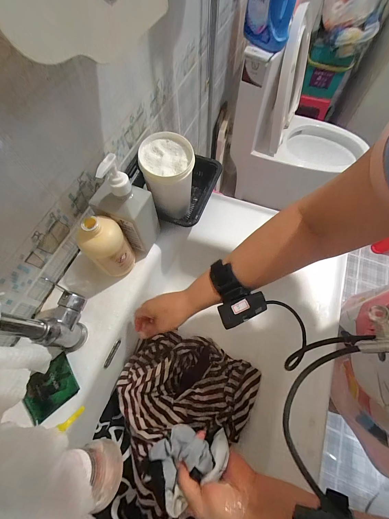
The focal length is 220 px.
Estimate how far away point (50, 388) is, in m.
0.35
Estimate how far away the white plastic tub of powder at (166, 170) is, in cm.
43.0
